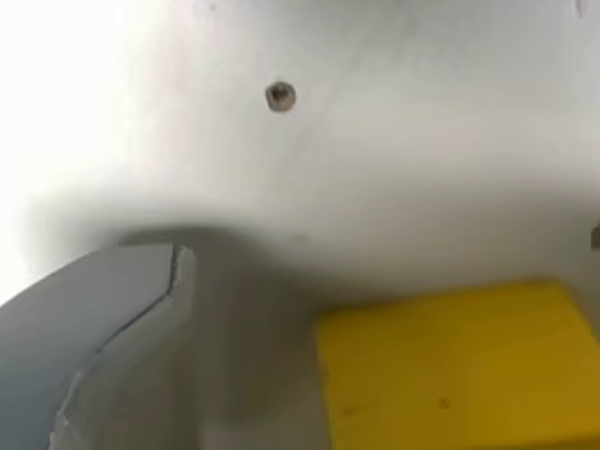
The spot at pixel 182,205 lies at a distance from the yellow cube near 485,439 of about six centimetres.
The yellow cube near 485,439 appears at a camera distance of eleven centimetres.
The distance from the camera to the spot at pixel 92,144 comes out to thirteen centimetres.
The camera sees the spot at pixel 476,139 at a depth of thirteen centimetres.
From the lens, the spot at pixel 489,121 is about thirteen centimetres away.
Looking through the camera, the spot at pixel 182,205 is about thirteen centimetres away.
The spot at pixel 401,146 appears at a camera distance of thirteen centimetres.
